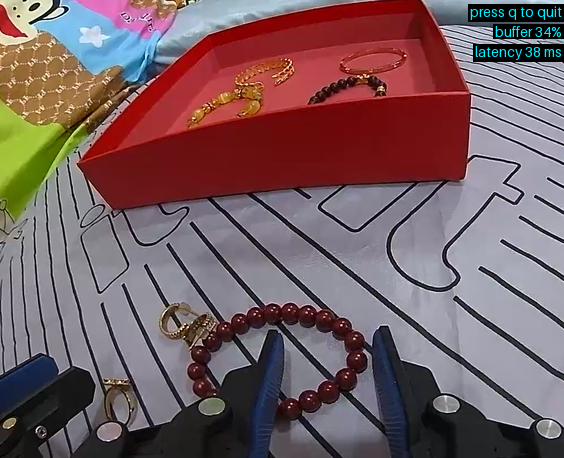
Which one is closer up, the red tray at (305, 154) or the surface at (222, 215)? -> the red tray at (305, 154)
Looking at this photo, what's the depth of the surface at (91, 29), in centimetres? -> 49.5 centimeters
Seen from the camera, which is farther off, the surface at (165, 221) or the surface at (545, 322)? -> the surface at (165, 221)
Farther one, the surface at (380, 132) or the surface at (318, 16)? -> the surface at (318, 16)
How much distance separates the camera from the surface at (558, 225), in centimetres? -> 12.4 centimeters
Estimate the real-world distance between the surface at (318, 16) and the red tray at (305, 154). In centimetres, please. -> 23.8 centimeters
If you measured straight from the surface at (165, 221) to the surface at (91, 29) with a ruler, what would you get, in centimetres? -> 54.5 centimeters
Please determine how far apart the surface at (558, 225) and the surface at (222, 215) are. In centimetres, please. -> 17.7 centimeters
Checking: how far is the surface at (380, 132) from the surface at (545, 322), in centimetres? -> 10.8 centimeters
